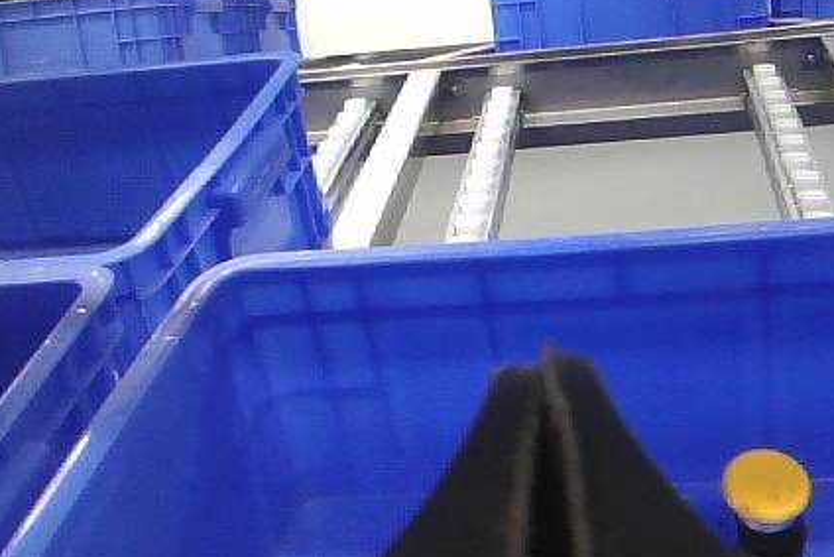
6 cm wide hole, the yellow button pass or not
yep
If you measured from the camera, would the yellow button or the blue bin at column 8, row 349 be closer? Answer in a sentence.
The yellow button is in front.
